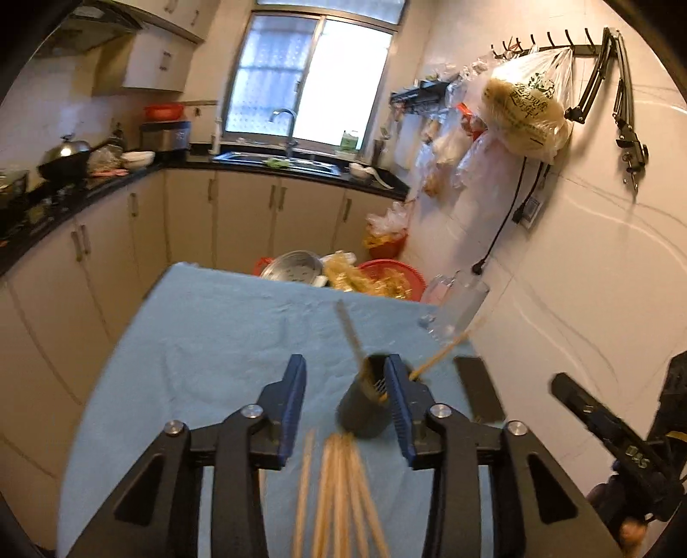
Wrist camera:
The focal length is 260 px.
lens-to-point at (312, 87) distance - 1487 mm
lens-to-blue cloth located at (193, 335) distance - 387 mm
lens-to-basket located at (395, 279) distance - 1002 mm
